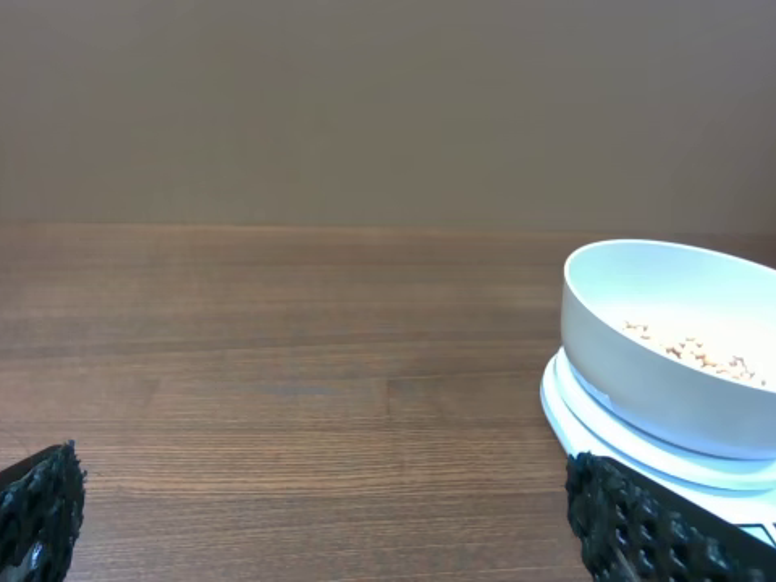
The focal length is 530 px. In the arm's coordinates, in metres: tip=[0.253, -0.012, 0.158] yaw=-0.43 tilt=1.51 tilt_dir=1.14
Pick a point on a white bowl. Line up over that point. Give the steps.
White bowl: at (695, 290)
Spot straight below the gripper: below the picture
Gap right in the picture ≈ 0.257 m
Gap up in the picture ≈ 0.258 m
Picture right, in the arm's axes = (cos(yaw), sin(yaw)) = (cos(-0.43), sin(-0.43)) = (0.909, -0.417)
Picture up, in the arm's axes = (-sin(yaw), cos(yaw)) = (0.417, 0.909)
Move = gap right · picture right + gap up · picture up = 0.257 · (0.909, -0.417) + 0.258 · (0.417, 0.909) = (0.341, 0.127) m
New position = tip + move = (0.253, -0.012) + (0.341, 0.127) = (0.594, 0.115) m
Length of the move = √(0.341² + 0.127²) = 0.364 m
Already lined up (within 0.02 m)? 0.364 ≥ 0.02, so no
